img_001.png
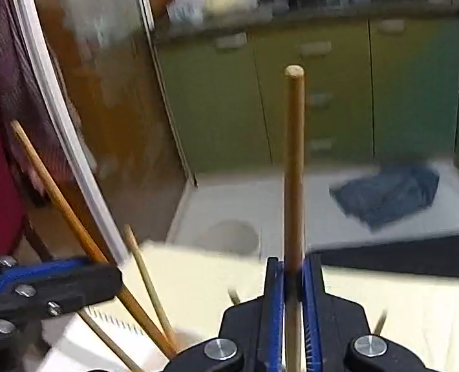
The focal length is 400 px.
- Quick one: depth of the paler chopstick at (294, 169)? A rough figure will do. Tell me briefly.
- Roughly 0.1 m.
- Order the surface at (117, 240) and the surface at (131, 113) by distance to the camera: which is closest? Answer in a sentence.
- The surface at (117, 240) is nearer.
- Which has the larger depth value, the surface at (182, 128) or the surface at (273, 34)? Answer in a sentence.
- The farther one is the surface at (182, 128).
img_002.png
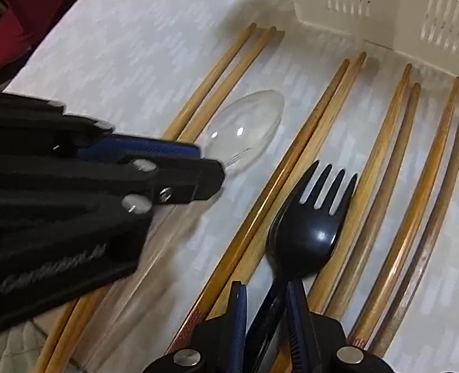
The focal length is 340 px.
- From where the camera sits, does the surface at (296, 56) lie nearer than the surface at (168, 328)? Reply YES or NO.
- NO
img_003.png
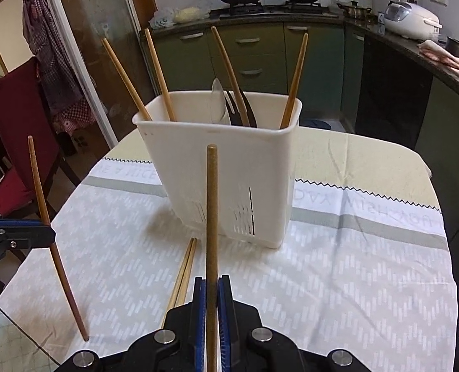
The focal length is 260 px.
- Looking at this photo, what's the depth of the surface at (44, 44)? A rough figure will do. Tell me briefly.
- Close to 0.8 m.
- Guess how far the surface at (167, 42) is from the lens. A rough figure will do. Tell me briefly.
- 1.4 m.
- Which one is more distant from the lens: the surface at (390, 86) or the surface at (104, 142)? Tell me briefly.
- the surface at (104, 142)
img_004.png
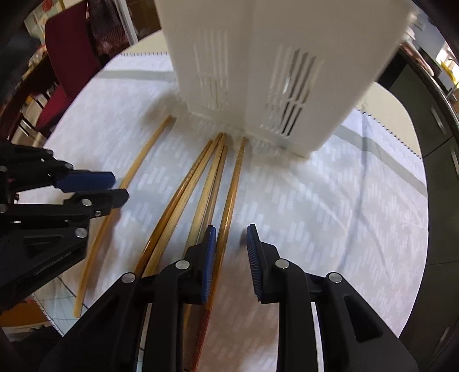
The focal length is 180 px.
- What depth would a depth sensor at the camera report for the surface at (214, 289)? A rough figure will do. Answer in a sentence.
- The surface at (214, 289) sits about 0.1 m away.
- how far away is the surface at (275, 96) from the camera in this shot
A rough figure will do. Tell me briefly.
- Around 0.1 m.
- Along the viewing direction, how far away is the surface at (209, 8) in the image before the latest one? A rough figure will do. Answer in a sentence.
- The depth is 1.6 m.
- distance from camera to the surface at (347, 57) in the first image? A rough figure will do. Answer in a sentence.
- I'd say 1.5 m.
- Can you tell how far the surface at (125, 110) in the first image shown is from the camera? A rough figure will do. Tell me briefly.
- Roughly 1.4 m.
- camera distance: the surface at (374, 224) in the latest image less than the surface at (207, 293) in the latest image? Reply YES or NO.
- NO
